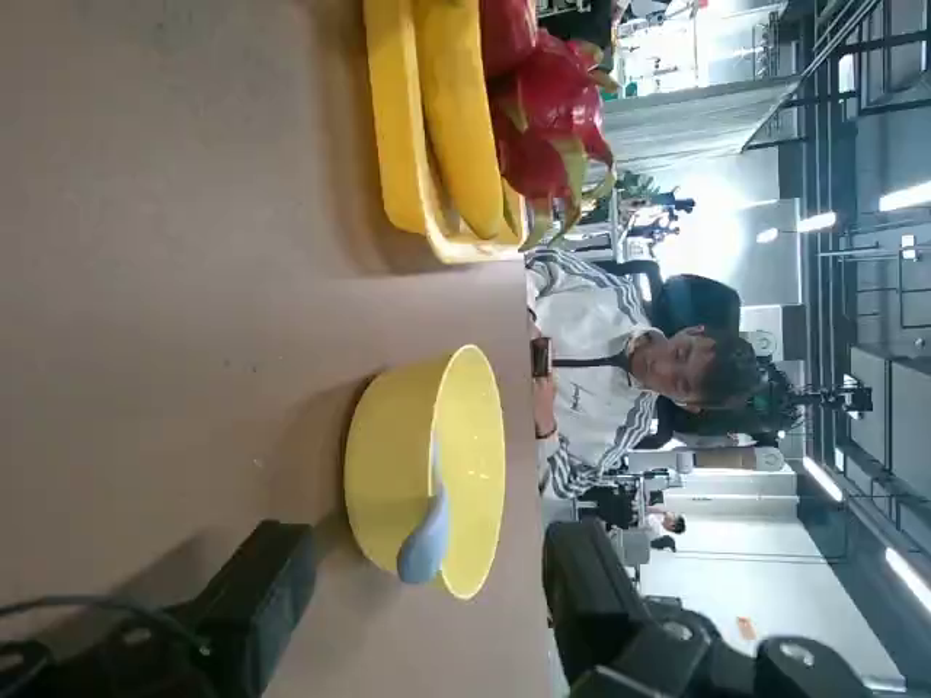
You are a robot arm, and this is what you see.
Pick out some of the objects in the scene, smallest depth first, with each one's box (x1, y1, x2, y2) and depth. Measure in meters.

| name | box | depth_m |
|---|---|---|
| gray spoon | [397, 442, 449, 585] | 0.179 |
| yellow bowl | [364, 0, 528, 265] | 0.277 |
| yellow banana | [413, 0, 508, 240] | 0.308 |
| yellow bowl | [345, 346, 505, 599] | 0.309 |
| black office chair | [595, 260, 740, 449] | 1.401 |
| gray curtain | [604, 77, 797, 173] | 5.235 |

